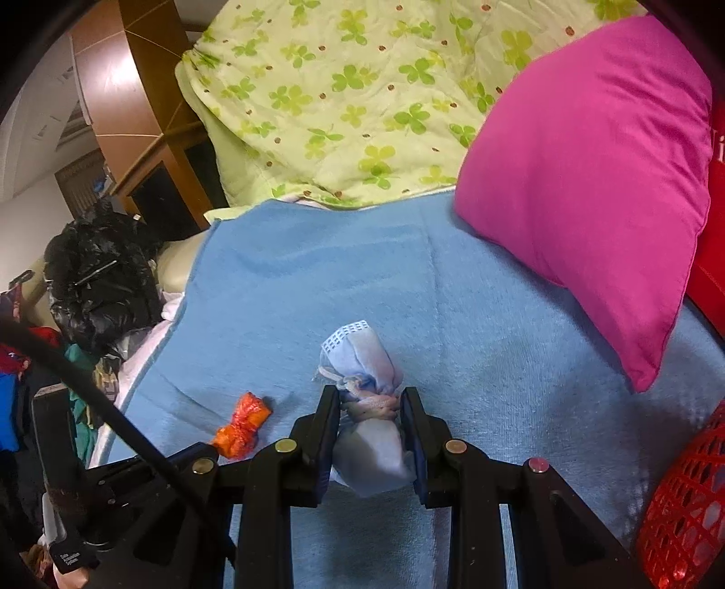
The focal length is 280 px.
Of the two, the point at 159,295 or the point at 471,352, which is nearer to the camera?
the point at 471,352

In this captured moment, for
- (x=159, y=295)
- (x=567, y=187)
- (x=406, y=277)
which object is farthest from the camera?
(x=159, y=295)

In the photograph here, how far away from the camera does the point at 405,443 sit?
0.096 m

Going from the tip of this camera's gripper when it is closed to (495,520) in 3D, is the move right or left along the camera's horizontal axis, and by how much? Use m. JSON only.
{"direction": "right", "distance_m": 0.028}

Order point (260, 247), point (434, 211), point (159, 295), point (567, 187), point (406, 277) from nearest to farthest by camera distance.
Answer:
point (567, 187) < point (406, 277) < point (434, 211) < point (260, 247) < point (159, 295)

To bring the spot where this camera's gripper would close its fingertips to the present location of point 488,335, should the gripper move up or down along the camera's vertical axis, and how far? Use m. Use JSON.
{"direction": "up", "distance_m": 0.023}

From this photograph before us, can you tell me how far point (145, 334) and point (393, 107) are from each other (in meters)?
0.874

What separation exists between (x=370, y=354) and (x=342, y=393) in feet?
0.074

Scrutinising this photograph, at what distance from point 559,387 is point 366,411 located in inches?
6.09

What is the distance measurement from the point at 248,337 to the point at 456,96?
2.474 ft

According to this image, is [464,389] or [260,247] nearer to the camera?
[464,389]

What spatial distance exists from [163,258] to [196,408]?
25.95 inches

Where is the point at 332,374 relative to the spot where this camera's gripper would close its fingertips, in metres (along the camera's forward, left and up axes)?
(0.001, 0.018, 0.011)

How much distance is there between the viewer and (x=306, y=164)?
0.634 metres

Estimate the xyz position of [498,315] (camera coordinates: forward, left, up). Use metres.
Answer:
(0.231, -0.118, 0.004)

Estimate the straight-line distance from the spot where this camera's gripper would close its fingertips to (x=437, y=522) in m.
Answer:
0.097

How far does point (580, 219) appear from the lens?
15.1cm

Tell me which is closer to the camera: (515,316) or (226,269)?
(515,316)

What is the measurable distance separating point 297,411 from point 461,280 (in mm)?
208

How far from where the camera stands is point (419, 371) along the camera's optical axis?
0.222 metres

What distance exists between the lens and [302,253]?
1.483 ft

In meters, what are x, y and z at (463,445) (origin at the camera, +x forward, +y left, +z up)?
(0.077, -0.030, -0.039)

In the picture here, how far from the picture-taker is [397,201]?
1.766 ft

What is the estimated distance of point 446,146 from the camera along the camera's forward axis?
1.880 ft

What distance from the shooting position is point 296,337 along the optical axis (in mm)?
311

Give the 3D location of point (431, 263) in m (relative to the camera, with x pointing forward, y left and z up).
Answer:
(0.319, -0.076, 0.066)

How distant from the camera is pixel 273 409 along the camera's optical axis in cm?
24.9
